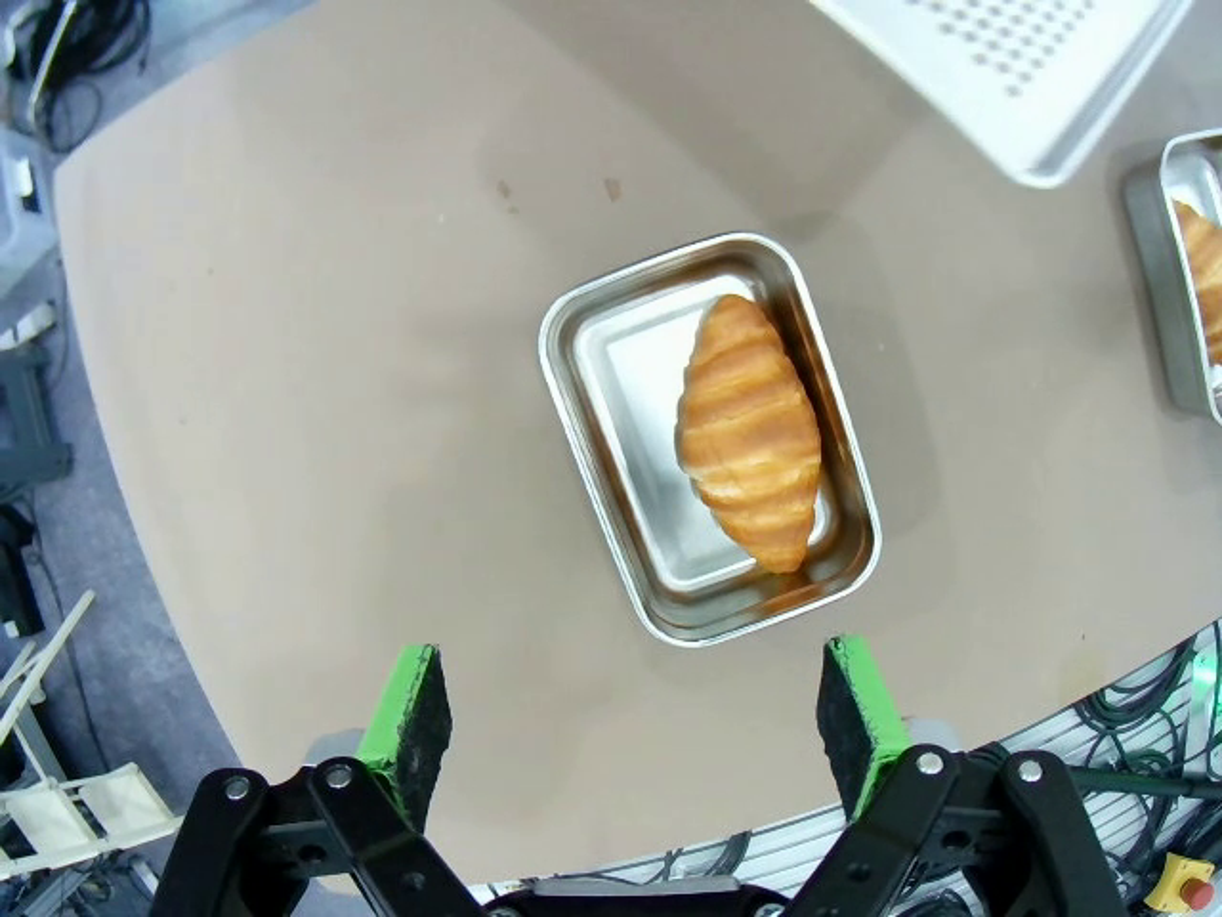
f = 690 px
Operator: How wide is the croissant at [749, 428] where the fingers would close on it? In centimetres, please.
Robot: 7 cm
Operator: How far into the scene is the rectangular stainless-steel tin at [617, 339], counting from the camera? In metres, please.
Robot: 0.36 m
